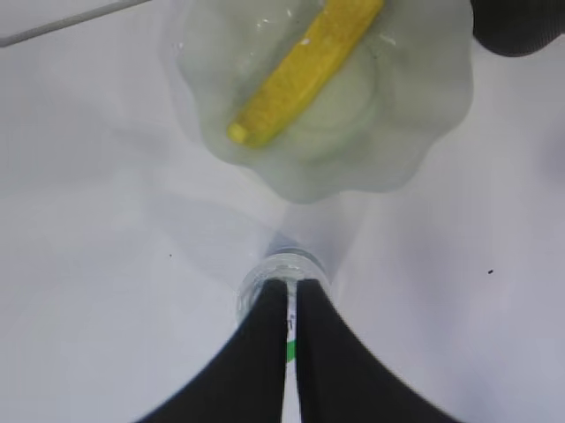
the depth at the point at <555, 368>?
35.0 centimeters

Give me the range from the camera to the point at <81, 222>.
38.6 centimeters

How big is the depth gap between the point at <387, 350> and the point at <268, 328>?
27.0 centimeters

The point at <470, 242> — depth?
36.0 centimeters

Determine whether the point at <141, 62> is located at a distance greater than 90 centimeters from the camera.
No

What depth would a depth sensor at the camera report for the point at <365, 260>?
36.5 centimeters

